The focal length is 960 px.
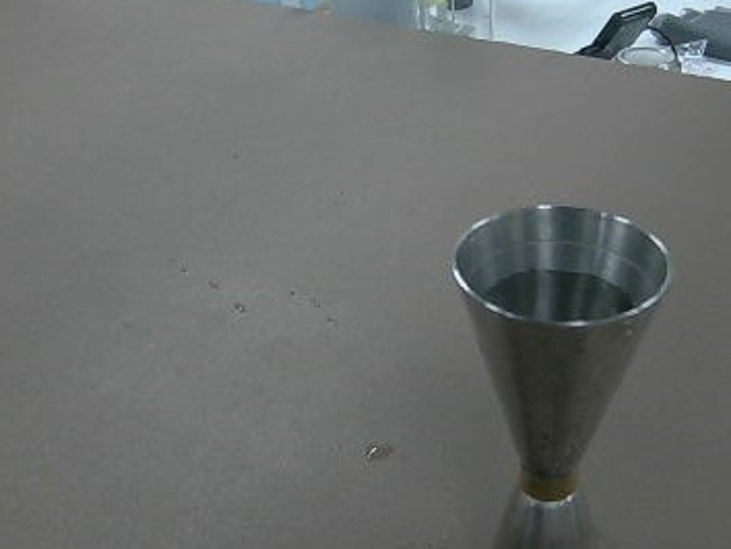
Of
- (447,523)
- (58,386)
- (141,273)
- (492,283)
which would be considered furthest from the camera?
(141,273)

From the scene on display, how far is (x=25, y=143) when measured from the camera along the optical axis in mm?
560

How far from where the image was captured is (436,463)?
0.32m

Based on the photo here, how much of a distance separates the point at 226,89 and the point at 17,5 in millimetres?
292

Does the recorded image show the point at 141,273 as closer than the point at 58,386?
No

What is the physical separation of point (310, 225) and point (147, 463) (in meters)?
0.16

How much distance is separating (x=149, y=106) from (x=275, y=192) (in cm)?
15.3

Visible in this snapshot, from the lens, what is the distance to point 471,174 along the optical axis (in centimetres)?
49.3

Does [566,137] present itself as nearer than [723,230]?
No

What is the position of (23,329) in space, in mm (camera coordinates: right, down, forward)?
(-140, 22, 402)

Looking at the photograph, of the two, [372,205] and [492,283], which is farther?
[372,205]

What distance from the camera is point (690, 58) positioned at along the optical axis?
87.5 centimetres

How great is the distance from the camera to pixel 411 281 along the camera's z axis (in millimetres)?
413

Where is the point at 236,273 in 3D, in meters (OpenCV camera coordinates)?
(-0.057, -0.001, 0.427)

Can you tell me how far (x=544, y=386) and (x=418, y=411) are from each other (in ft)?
0.46

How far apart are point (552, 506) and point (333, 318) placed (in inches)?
6.69

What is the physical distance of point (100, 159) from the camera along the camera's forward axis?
535 millimetres

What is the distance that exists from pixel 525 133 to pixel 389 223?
12.3cm

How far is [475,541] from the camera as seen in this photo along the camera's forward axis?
0.29 meters

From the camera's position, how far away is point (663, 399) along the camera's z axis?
1.109 feet

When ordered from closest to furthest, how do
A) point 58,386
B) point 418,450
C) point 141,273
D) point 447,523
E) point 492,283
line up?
point 492,283
point 447,523
point 418,450
point 58,386
point 141,273

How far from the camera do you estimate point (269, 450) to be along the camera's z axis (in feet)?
1.08

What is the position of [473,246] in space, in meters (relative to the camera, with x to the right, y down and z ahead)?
(0.025, -0.006, 0.218)
